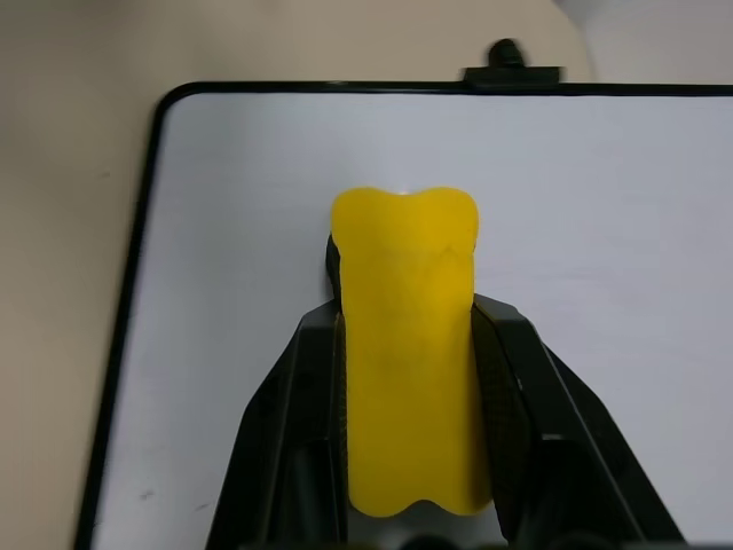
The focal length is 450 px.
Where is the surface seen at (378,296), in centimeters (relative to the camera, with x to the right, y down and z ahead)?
(0.4, 0.4, 9.1)

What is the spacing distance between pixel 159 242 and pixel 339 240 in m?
0.04

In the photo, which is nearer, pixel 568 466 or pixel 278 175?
pixel 568 466

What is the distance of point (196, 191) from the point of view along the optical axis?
0.11 meters

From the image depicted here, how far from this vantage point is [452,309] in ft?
0.30

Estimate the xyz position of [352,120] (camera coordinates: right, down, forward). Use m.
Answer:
(-0.002, -0.041, 0.121)

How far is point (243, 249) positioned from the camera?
0.352ft

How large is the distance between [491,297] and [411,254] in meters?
0.03

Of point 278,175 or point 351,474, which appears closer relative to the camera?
point 351,474

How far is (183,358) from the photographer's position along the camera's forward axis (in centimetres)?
9.7

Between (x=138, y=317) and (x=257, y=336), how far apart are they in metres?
0.03

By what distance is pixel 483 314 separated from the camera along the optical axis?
8.8 cm

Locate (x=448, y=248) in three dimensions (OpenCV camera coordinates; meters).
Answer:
(0.018, -0.006, 0.095)

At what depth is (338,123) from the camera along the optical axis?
121 mm

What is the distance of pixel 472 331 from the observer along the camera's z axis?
91mm

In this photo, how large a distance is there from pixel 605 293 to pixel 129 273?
112 mm

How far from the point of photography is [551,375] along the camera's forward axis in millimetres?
69

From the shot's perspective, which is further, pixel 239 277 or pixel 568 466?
pixel 239 277

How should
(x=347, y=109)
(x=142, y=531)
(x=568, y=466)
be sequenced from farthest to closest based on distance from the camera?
(x=347, y=109)
(x=142, y=531)
(x=568, y=466)

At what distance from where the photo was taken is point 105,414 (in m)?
0.09

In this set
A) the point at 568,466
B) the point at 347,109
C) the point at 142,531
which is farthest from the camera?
the point at 347,109

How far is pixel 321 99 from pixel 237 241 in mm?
46
